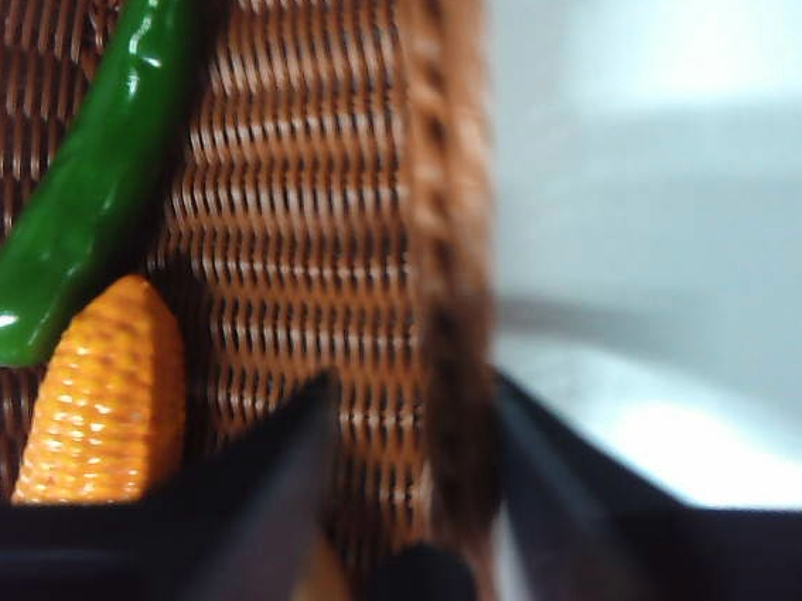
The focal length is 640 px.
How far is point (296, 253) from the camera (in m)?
0.20
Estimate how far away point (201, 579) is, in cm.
6.5
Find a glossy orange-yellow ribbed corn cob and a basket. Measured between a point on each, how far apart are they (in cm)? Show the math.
Glossy orange-yellow ribbed corn cob: at (106, 437), depth ~ 18.3 cm
Basket: at (317, 239), depth ~ 19.1 cm
Offset across the image ~ 8.2 cm
Depth offset = 19.1 - 18.3 = 0.8 cm
Straight-line distance = sqrt(offset across the image**2 + depth offset**2) = sqrt(8.2**2 + 0.8**2) = 8.2 cm
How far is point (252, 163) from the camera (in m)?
0.20
